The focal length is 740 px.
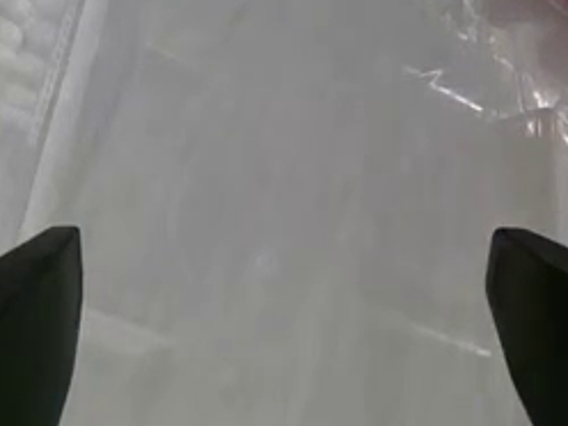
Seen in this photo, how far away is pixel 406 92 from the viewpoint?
0.297 metres

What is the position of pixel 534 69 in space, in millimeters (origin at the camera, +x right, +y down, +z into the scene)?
(121, -70, 370)

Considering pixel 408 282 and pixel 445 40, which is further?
pixel 445 40

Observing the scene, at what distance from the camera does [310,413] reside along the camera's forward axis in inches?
8.68

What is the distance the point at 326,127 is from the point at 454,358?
0.299ft

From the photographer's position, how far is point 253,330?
0.215 m

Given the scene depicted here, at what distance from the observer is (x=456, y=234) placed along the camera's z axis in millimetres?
290

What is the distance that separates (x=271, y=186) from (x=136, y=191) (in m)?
0.049

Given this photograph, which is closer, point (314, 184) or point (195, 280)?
point (195, 280)

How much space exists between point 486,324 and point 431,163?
0.205 feet

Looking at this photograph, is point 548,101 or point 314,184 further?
point 548,101

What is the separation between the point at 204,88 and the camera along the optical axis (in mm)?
231

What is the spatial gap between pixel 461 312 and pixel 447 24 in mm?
132

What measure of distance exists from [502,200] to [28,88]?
0.666 ft

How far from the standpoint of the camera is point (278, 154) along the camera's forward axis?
243 millimetres

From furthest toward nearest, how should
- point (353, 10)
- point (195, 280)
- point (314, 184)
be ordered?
point (353, 10) > point (314, 184) > point (195, 280)

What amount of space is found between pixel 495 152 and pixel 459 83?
3.3 cm

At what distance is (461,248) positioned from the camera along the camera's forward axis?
0.289 metres

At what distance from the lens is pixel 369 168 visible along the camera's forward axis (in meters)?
0.270

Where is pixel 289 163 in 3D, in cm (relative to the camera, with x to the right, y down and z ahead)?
(0.1, -1.6, 24.5)

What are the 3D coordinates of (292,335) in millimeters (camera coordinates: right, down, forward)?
(2, 35, 225)

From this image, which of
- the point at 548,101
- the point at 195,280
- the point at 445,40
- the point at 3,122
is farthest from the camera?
the point at 548,101

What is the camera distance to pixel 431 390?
0.255 m
